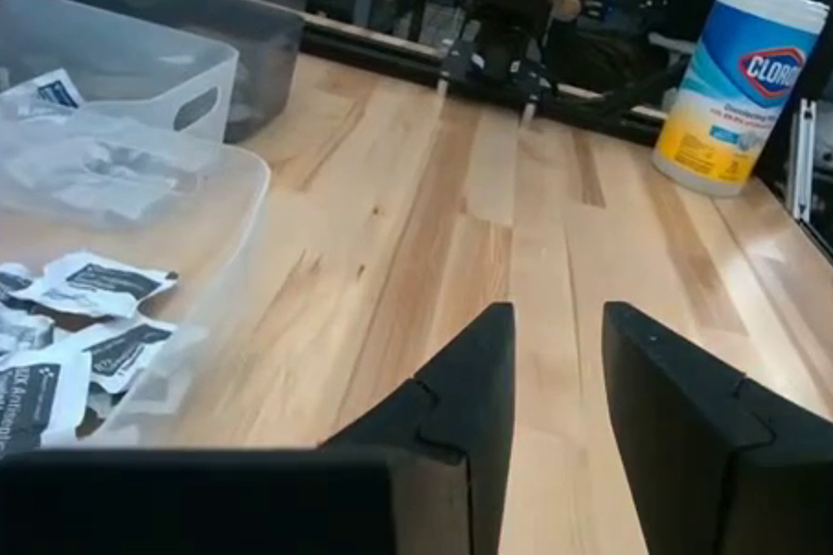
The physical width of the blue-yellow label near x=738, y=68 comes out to 0.102 m.
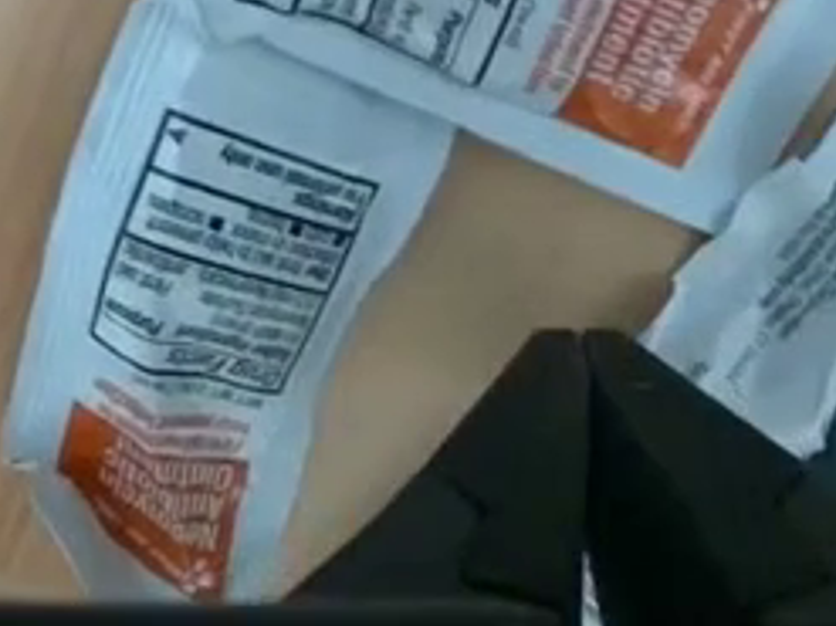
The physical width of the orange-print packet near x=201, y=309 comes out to 0.028 m.
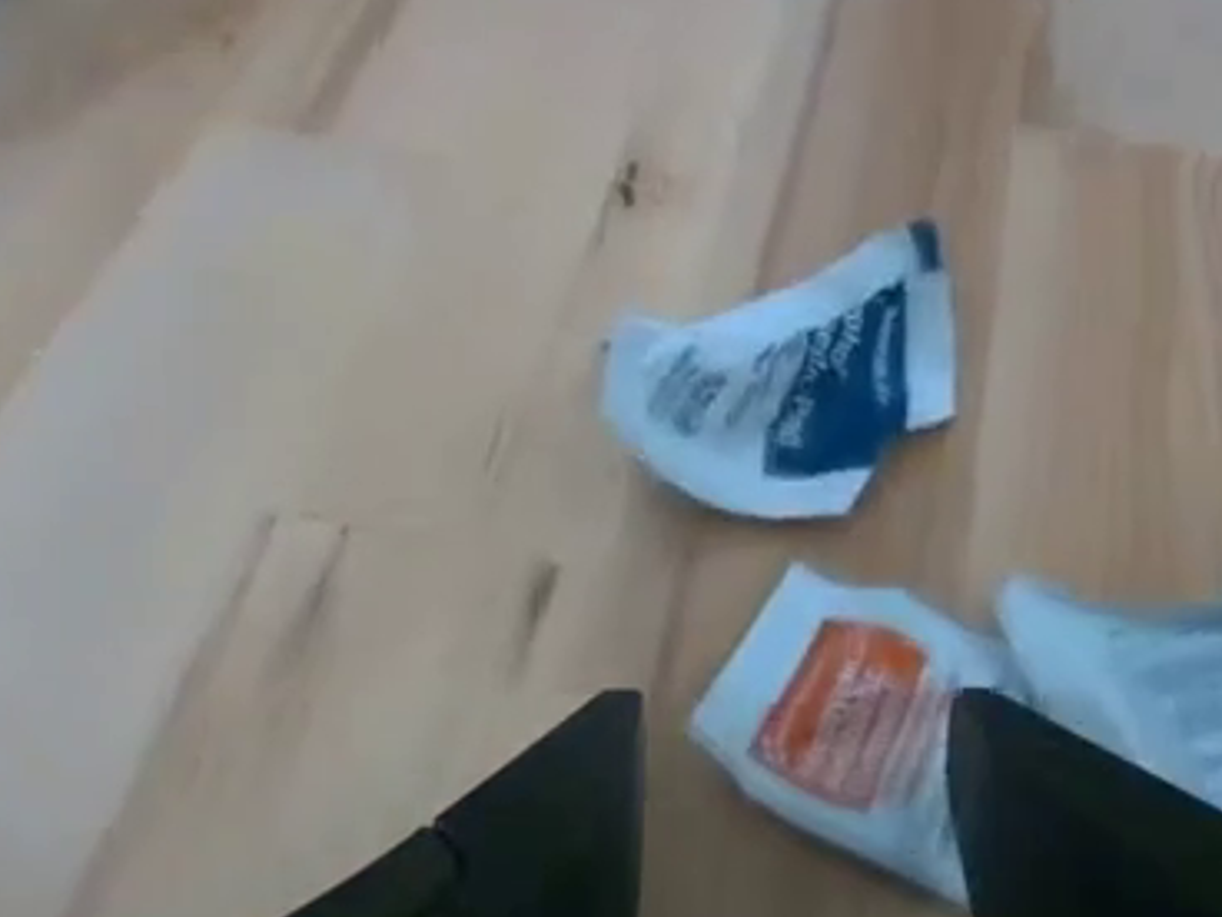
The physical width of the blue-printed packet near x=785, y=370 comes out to 0.045 m.
